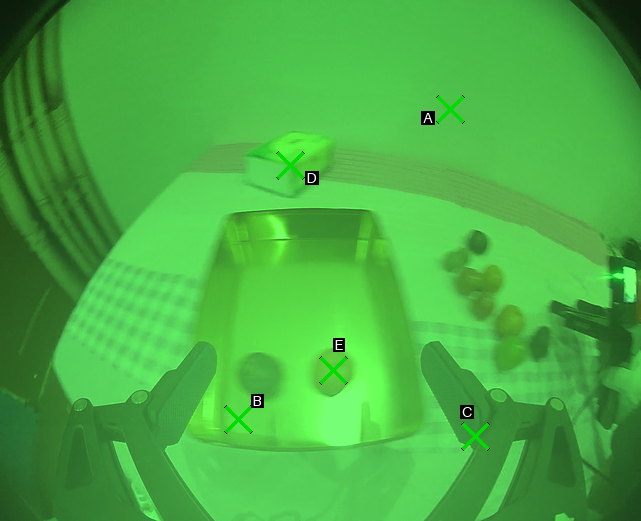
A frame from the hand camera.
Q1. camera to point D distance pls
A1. I'd estimate 33 centimetres.

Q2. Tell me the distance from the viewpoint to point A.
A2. It's about 37 centimetres away.

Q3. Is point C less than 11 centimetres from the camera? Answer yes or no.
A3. Yes.

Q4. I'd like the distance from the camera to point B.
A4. I'd estimate 18 centimetres.

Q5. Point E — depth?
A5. That's 18 centimetres.

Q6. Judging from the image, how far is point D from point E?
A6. About 28 centimetres.

